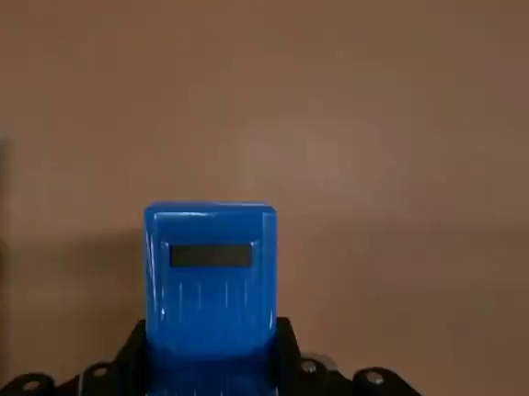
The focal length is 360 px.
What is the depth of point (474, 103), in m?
0.319
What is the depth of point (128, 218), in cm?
29.6
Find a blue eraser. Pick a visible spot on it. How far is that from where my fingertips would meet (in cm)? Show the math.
Where the fingertips would meet: at (216, 331), depth ≈ 15.6 cm
Blue eraser: at (211, 251), depth ≈ 12.8 cm
Ahead = object depth - fingertip depth = 12.8 - 15.6 = -2.8 cm
Right of the fingertips ≈ 0.0 cm
Down from the fingertips ≈ -3.8 cm
Distance = sqrt(ahead^2 + right^2 + down^2) = sqrt((-2.8)^2 + 0.0^2 + (-3.8)^2) = 4.7 cm
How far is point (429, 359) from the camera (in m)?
0.314
